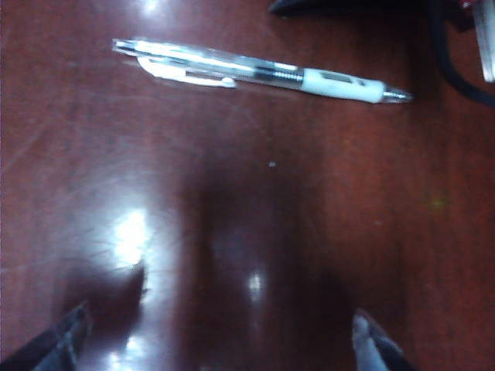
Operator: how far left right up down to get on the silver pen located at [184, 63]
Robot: 2.4cm to the left, then 5.0cm up
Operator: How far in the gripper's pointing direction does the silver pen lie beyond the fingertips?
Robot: 10.4cm
